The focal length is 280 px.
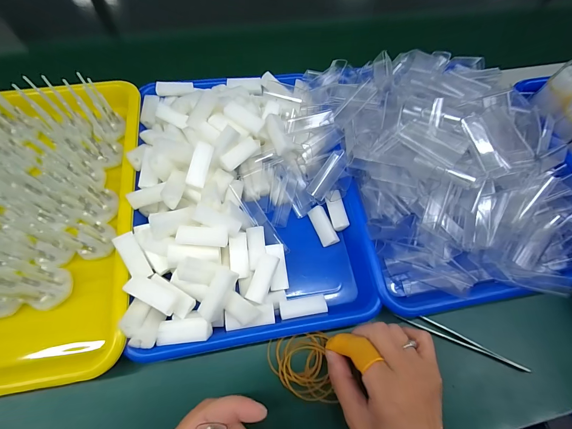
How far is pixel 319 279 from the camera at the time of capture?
30.0 cm

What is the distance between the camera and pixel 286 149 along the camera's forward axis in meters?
0.31

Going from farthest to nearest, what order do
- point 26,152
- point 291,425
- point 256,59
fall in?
point 256,59
point 26,152
point 291,425

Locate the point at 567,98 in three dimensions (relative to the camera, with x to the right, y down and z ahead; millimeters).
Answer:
(336, -138, 333)

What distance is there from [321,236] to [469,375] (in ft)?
0.66

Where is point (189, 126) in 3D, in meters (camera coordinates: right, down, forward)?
(-0.111, -0.101, 0.321)

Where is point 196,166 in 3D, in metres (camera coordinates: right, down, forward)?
(-0.089, -0.048, 0.281)

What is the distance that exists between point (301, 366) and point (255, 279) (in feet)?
0.31

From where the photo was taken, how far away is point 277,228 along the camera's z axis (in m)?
0.31

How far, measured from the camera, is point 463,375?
280mm

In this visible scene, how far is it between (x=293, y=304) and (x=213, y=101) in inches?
9.17

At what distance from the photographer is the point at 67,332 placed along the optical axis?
1.035ft

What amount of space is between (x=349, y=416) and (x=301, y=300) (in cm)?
9.9

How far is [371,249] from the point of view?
0.938ft

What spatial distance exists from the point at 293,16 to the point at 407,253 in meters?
1.98

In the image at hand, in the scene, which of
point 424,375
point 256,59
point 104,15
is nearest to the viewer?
point 424,375

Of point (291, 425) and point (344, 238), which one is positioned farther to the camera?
point (344, 238)

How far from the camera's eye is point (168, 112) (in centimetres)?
33.1

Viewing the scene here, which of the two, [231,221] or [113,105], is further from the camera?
[113,105]

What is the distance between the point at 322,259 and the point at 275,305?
0.07 metres

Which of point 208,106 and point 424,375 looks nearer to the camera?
point 424,375

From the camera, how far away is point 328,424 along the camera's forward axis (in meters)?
0.25

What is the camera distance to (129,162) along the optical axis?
0.30 metres
